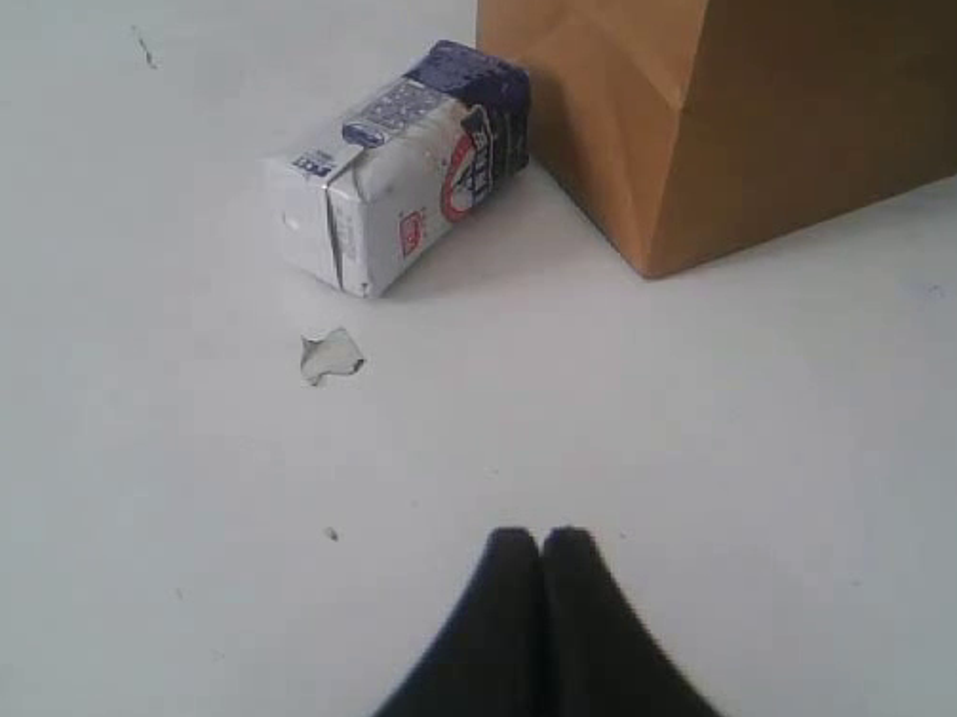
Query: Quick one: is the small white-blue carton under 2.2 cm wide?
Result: No.
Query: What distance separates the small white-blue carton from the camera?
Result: 30.6 cm.
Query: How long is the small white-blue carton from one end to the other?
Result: 11.0 cm.
